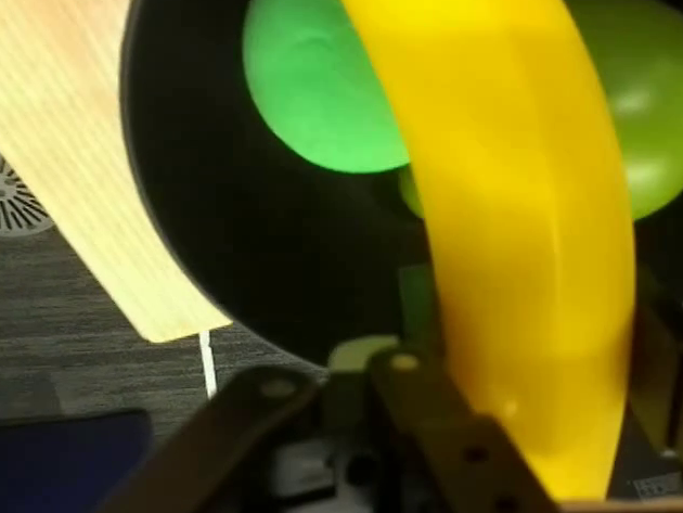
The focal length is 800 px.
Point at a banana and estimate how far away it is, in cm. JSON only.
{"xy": [515, 124], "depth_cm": 13.3}
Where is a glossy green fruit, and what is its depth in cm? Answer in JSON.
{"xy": [656, 94], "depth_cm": 22.7}
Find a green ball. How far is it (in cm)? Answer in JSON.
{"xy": [320, 68], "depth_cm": 21.3}
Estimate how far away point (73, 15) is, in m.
0.250
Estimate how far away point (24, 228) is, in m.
1.278
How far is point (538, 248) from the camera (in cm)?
13.6
